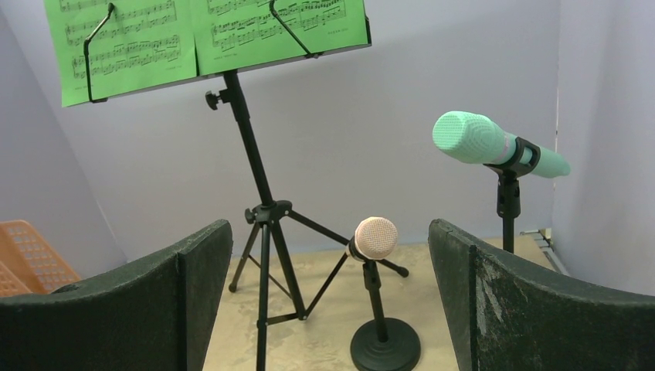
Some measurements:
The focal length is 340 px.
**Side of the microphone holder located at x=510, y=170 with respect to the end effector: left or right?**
Right, no doubt.

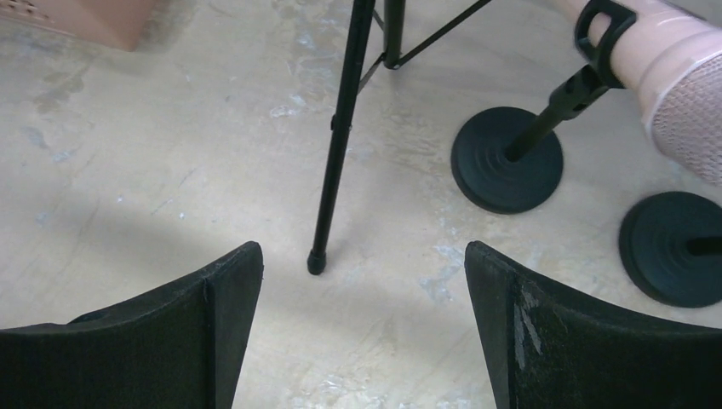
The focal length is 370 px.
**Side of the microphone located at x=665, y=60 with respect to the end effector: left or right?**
Right, no doubt.

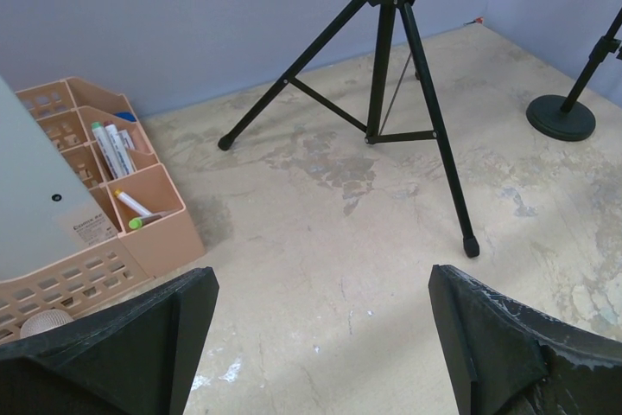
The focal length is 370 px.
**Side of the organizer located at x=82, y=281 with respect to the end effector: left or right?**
Left, no doubt.

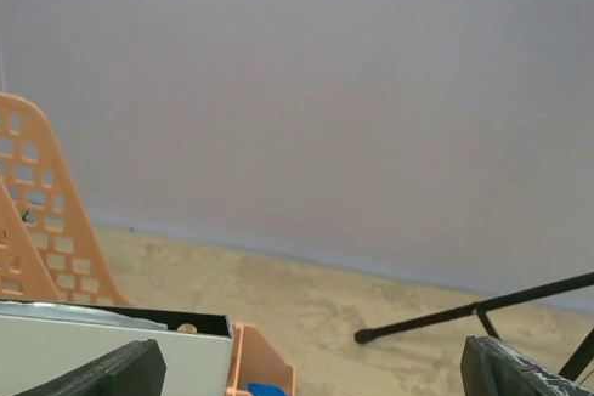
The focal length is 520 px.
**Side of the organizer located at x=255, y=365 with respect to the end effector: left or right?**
Left, no doubt.

